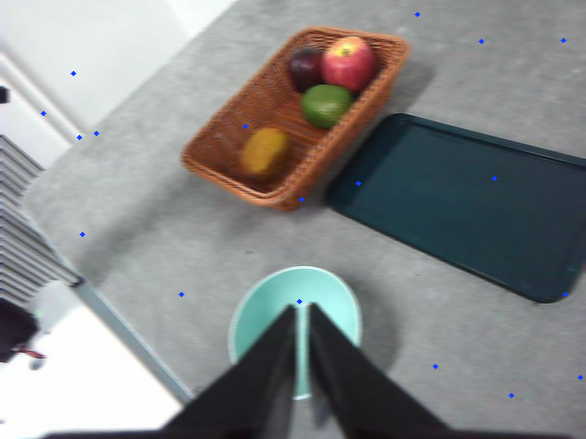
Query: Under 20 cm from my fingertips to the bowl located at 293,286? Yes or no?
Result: No.
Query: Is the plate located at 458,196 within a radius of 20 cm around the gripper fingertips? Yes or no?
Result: No.
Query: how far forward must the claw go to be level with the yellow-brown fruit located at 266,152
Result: Something like 39.4 cm.
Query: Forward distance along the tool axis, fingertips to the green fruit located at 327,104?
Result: Approximately 42.1 cm.
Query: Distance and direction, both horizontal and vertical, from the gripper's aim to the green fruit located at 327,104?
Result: Jog 3.3 cm right and 1.9 cm up.
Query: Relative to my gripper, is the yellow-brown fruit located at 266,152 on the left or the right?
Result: My answer: left.
